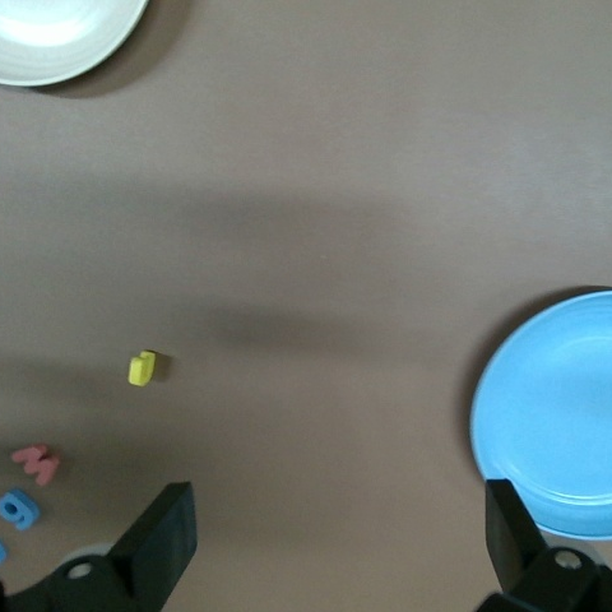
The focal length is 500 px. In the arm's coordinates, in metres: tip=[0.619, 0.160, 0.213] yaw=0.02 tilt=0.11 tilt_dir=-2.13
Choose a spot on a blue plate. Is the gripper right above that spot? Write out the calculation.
Blue plate: pixel (608, 413)
Going straight down, the gripper lands at: (373, 328)
Gap right in the image ≈ 0.181 m
Gap up in the image ≈ -0.068 m
Image right, in the arm's axes = (cos(yaw), sin(yaw)) = (cos(0.02), sin(0.02)) = (1.000, 0.020)
Image up, in the arm's axes = (-sin(yaw), cos(yaw)) = (-0.020, 1.000)
Move = gap right * image right + gap up * image up = 0.181 * (1.000, 0.020) + (-0.068) * (-0.020, 1.000) = (0.182, -0.064) m
Goal = tip + move = (0.619, 0.160) + (0.182, -0.064) = (0.801, 0.096) m
Distance to move = sqrt(0.182^2 + (-0.064)^2) = 0.193 m
Lined up (within 0.02 m)? 0.193 >= 0.02, so no
